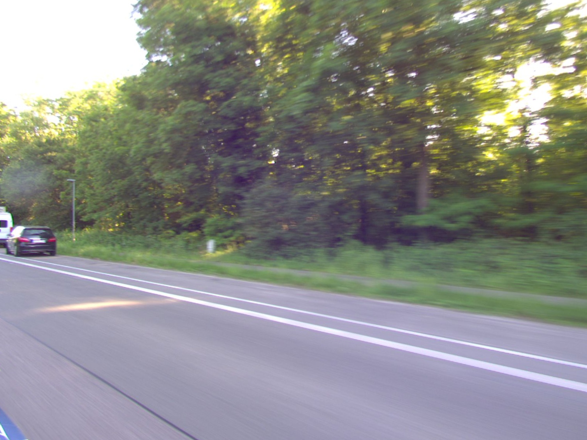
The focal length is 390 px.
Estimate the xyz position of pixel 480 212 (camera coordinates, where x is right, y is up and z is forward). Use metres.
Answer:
(6.43, 0.23, 13.24)

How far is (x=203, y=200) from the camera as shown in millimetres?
23156

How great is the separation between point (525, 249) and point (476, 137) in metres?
4.99

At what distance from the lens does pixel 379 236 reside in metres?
18.4

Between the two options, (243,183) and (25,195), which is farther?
(25,195)

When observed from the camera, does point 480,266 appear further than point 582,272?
Yes

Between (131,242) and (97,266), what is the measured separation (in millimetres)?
11016

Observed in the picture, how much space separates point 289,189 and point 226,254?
180 inches

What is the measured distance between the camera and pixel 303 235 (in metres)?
16.7

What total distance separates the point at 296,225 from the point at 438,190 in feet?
21.0

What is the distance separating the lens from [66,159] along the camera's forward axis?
32.9 metres

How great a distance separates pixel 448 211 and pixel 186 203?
18366 mm

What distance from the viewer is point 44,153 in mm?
38578

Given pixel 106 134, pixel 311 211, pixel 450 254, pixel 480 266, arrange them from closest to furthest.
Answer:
pixel 480 266 → pixel 450 254 → pixel 311 211 → pixel 106 134

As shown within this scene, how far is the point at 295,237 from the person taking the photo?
16662 mm

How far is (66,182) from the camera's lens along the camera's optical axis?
33.2 metres

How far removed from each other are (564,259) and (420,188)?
211 inches

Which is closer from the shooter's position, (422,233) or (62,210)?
(422,233)

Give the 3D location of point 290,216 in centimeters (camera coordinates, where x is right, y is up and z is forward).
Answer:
(-13, 13, 1662)

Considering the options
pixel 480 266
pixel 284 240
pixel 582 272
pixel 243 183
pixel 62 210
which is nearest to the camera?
pixel 582 272

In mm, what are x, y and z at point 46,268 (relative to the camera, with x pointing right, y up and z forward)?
(-9303, -1763, 14749)

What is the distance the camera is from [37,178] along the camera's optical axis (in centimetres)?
3673

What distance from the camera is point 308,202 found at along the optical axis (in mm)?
15975
